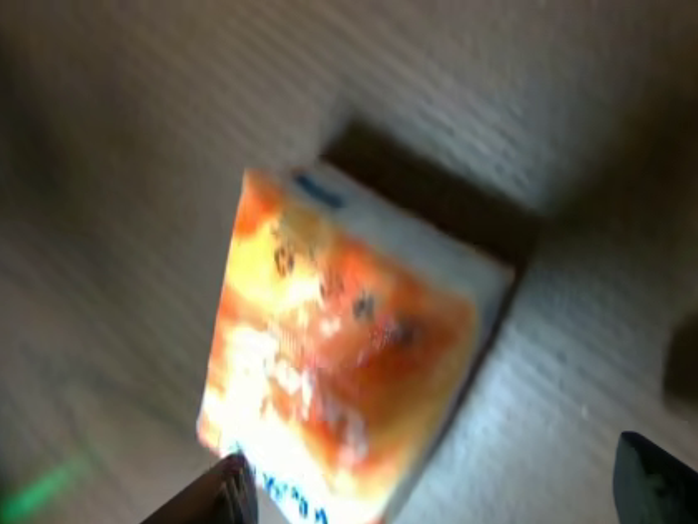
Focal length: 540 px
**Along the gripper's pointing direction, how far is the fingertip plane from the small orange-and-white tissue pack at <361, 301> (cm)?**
approximately 1.1 cm

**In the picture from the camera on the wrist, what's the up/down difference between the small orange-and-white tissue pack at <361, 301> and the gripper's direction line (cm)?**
3.1 cm up

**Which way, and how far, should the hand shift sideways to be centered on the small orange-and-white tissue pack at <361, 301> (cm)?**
0.9 cm left

